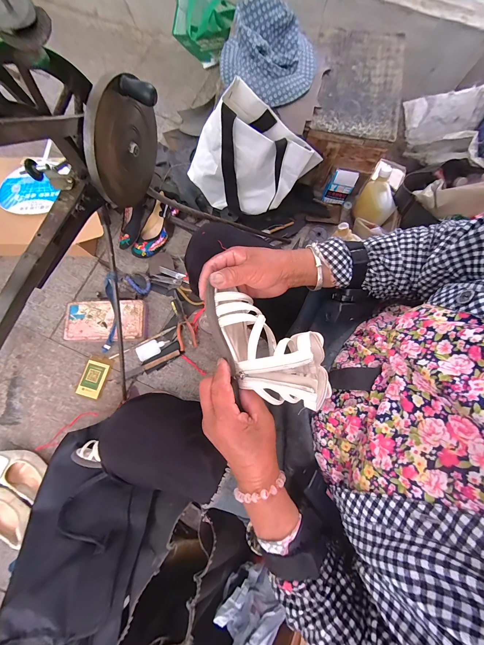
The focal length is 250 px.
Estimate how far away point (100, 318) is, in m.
0.735
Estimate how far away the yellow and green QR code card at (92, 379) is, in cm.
73.6
